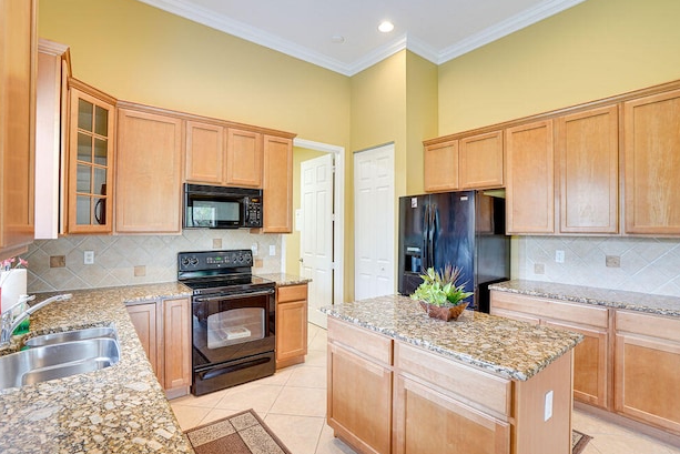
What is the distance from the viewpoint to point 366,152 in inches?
170

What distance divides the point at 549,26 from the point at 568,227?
1.98 meters

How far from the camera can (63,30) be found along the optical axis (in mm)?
2731

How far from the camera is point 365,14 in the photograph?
3.39 m

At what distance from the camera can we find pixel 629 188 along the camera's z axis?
2545mm

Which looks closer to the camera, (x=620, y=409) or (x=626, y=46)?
(x=620, y=409)

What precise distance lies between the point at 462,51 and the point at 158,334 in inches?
166

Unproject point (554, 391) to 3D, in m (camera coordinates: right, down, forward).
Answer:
(0.95, 0.73, 1.52)

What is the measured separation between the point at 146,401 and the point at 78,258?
2.27 meters

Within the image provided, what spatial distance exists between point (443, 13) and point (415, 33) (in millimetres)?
392

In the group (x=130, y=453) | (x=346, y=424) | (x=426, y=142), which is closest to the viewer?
(x=130, y=453)

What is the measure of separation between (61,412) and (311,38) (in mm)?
3879

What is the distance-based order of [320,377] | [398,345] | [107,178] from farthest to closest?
1. [320,377]
2. [107,178]
3. [398,345]

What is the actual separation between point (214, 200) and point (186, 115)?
76cm

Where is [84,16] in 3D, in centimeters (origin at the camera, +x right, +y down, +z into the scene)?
(-209, -173, 283)

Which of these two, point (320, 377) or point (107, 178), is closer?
point (107, 178)

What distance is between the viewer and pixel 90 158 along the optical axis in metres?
2.46

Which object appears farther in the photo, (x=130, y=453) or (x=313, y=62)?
(x=313, y=62)

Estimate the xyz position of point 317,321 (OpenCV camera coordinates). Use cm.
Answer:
(-31, 132, 481)

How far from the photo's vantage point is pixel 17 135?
2.33 ft

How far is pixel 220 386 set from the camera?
2917 mm

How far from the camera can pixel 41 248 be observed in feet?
8.59

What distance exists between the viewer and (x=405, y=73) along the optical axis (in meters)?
3.81
